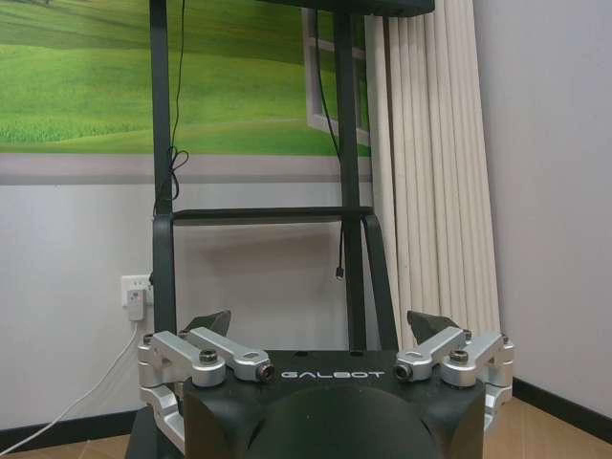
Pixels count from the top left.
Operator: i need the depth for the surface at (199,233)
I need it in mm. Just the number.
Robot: 1076
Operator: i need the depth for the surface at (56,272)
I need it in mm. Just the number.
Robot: 975
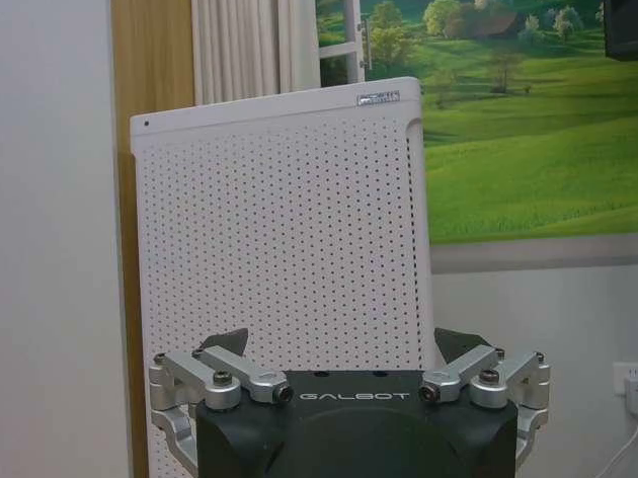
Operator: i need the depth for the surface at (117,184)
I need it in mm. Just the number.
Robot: 811
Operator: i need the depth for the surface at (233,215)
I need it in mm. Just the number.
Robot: 720
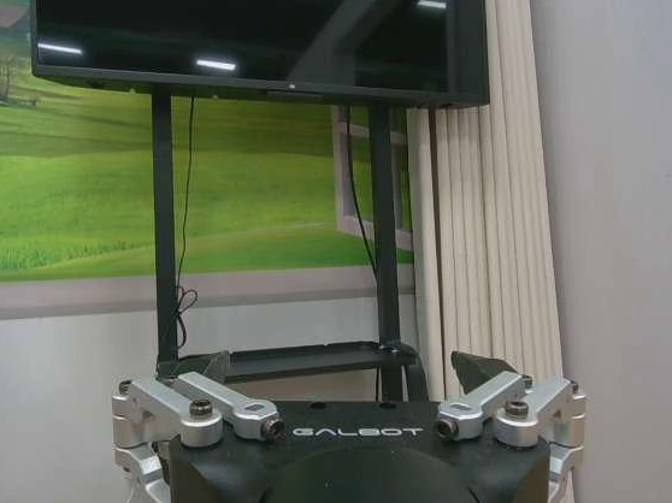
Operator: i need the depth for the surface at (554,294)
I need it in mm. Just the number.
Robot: 1232
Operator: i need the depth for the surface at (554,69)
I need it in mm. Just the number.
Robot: 1235
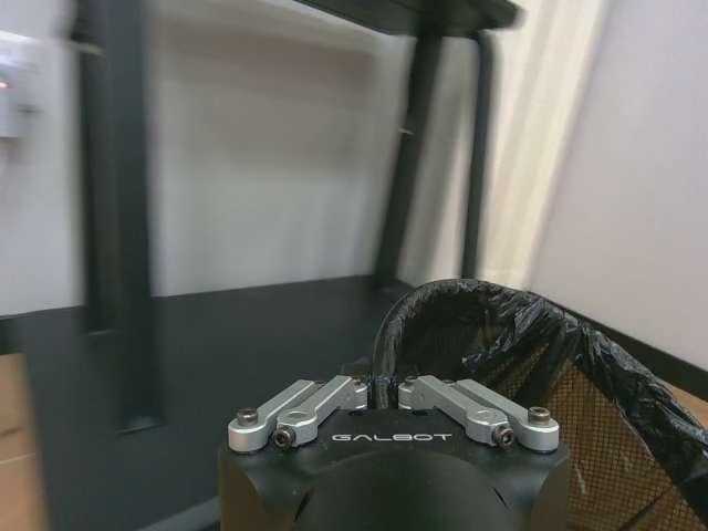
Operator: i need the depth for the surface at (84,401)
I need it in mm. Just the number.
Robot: 447
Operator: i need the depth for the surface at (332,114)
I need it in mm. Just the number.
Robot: 808
